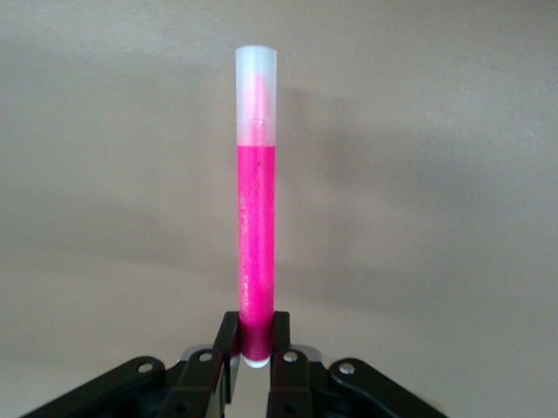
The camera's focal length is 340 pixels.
What's the span of the pink pen along its longest direction (metres)? Number only.
Answer: 0.129
open gripper how much for the pink pen (metres)? Number only.
Answer: 0.014
